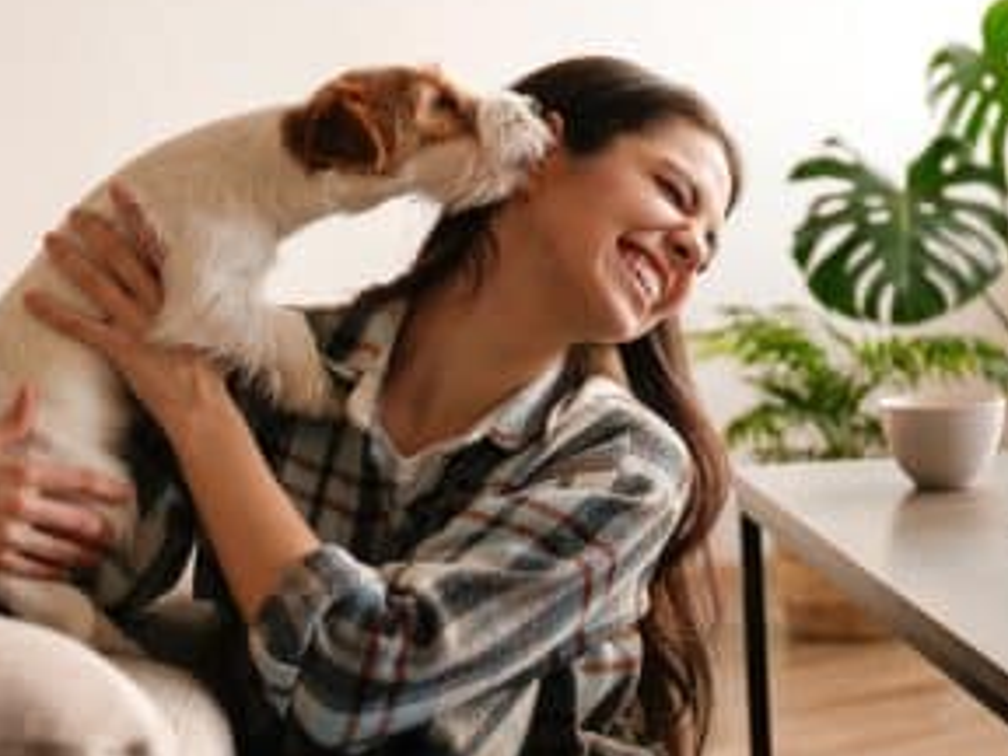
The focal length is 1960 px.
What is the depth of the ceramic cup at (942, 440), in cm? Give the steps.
Edges: (879, 409), (1006, 409)
Actual span ~ 11.2 cm
Span in pixels = 1006 - 879 = 127 px
Distance from the camera = focal length * actual span / span in pixels = 1960 * 11.2 / 127 = 172.9 cm
